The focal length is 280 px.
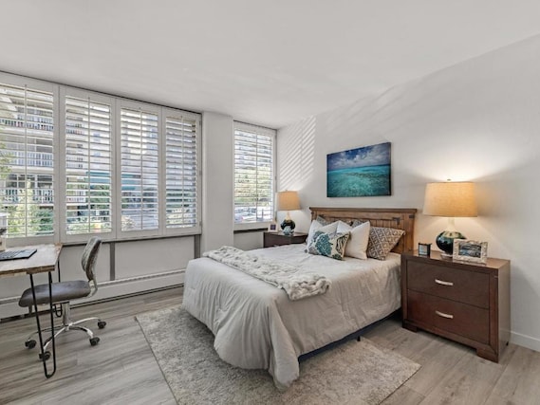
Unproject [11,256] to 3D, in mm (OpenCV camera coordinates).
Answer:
(-2100, 440, 2300)

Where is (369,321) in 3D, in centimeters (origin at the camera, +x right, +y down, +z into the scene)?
(89, 105, 248)

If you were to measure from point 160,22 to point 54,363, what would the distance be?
2.67 metres

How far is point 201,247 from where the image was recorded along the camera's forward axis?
14.0ft

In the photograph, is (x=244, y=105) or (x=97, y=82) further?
(x=244, y=105)

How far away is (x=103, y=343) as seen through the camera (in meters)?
2.45

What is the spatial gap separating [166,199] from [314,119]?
2529 mm

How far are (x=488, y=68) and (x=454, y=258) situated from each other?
178 cm

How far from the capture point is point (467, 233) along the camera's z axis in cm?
269

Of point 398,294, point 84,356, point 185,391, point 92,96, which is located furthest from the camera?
point 92,96

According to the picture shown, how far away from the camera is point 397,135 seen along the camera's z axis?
328 centimetres

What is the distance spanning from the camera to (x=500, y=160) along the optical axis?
8.24 feet

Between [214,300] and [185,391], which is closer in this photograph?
[185,391]

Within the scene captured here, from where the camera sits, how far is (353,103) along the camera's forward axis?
12.3 ft

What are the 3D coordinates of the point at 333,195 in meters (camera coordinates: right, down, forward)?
(0.92, -0.10, 4.03)

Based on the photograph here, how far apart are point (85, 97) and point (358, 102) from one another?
3371 mm

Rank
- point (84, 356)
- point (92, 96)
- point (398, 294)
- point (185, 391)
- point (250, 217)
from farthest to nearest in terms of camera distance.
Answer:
1. point (250, 217)
2. point (92, 96)
3. point (398, 294)
4. point (84, 356)
5. point (185, 391)

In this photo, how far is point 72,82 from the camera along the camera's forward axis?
3176 millimetres

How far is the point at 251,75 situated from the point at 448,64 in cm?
199

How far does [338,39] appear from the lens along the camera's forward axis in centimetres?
235

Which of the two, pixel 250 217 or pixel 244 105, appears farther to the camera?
pixel 250 217

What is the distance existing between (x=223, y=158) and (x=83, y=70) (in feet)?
6.55

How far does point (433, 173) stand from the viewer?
9.72 ft
